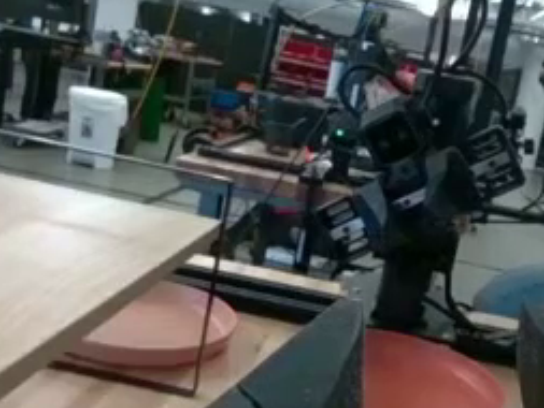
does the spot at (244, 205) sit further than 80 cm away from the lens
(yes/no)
yes
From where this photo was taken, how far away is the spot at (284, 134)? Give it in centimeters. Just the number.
213.1
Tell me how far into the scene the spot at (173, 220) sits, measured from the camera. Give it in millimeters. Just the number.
532
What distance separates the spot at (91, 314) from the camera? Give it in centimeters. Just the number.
33.8
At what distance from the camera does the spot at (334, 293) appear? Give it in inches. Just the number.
33.6
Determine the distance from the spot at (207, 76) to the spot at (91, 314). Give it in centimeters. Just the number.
480.5
